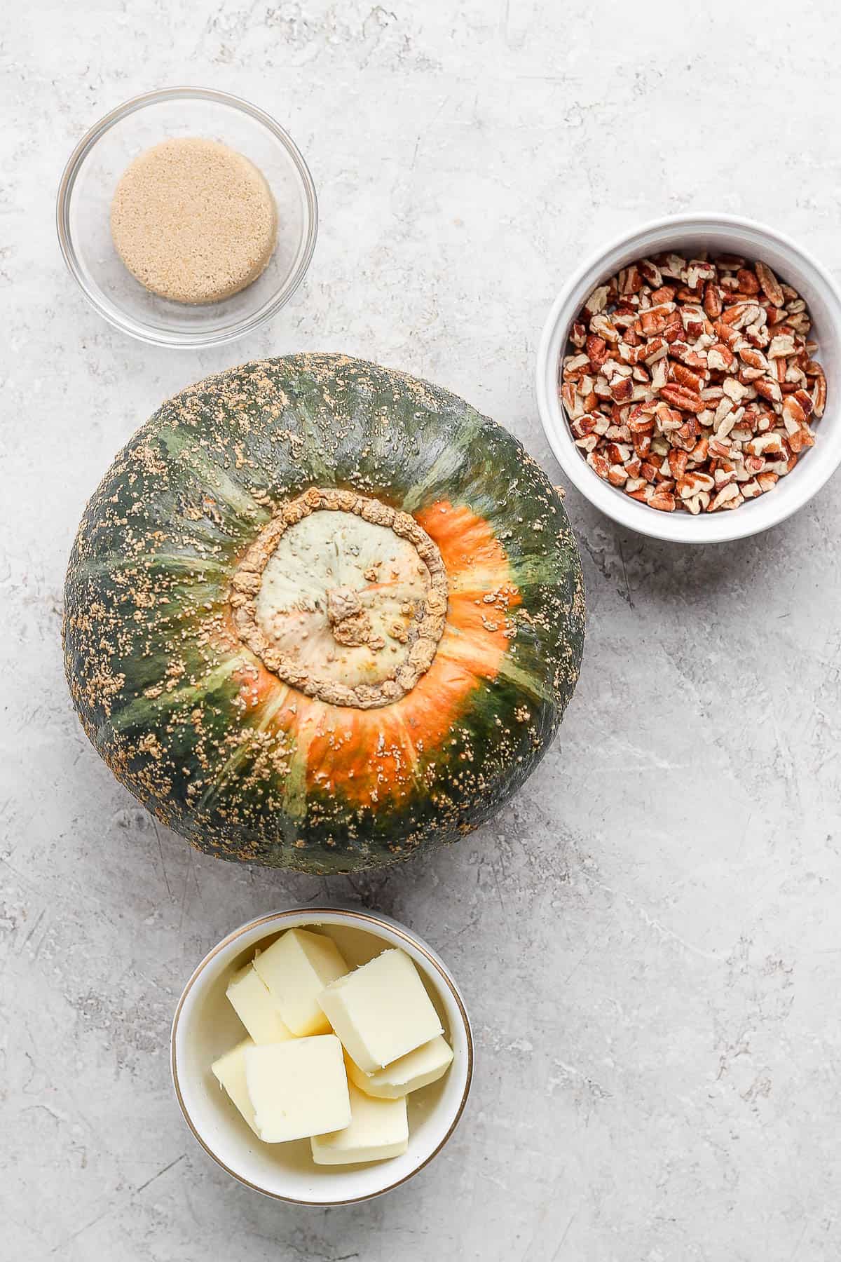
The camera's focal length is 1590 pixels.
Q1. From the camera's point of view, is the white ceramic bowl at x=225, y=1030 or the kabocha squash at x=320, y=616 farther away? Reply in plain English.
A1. Comparing how far the kabocha squash at x=320, y=616 and the white ceramic bowl at x=225, y=1030 are from the camera, the farther is the white ceramic bowl.

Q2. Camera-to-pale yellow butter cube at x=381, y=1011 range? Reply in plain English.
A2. The distance between the lens and the pale yellow butter cube at x=381, y=1011 is 52.0 centimetres.

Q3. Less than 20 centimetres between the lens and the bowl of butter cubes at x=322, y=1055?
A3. no

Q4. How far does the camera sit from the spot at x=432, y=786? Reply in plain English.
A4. Along the camera's viewing axis, the spot at x=432, y=786 is 48.2 centimetres out.

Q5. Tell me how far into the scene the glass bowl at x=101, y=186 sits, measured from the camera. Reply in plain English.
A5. By my estimate, the glass bowl at x=101, y=186 is 56.9 centimetres from the camera.

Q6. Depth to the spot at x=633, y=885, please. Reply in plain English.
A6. In camera coordinates, the spot at x=633, y=885 has a depth of 57.8 centimetres.

